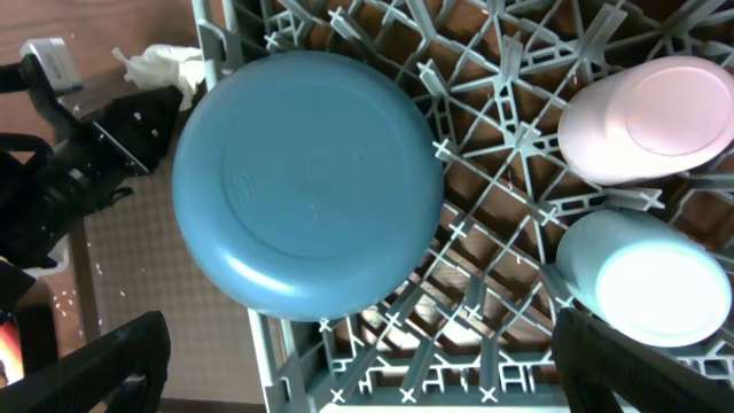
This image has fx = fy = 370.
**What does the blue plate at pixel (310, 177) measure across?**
The width of the blue plate at pixel (310, 177) is 7.1 inches.

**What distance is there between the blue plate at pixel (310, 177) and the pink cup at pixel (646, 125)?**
As the crow flies, the blue plate at pixel (310, 177) to the pink cup at pixel (646, 125) is 7.4 inches.

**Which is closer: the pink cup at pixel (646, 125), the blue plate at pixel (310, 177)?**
Of the pink cup at pixel (646, 125) and the blue plate at pixel (310, 177), the shallower in depth is the pink cup.

